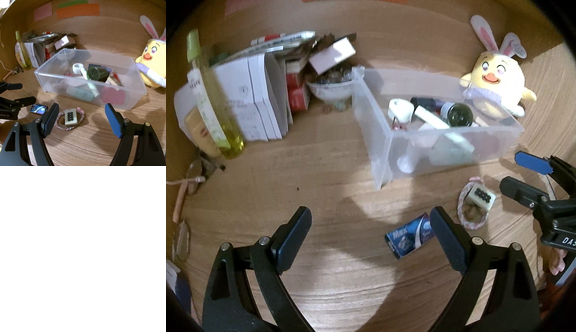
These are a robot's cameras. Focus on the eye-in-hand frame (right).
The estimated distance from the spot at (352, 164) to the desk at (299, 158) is 7cm.
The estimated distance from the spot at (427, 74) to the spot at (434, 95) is 5cm.
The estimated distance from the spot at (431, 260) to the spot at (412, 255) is 2cm.
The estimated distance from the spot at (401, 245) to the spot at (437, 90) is 27cm.
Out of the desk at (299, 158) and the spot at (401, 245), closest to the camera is the spot at (401, 245).
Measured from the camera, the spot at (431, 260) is 12cm away.
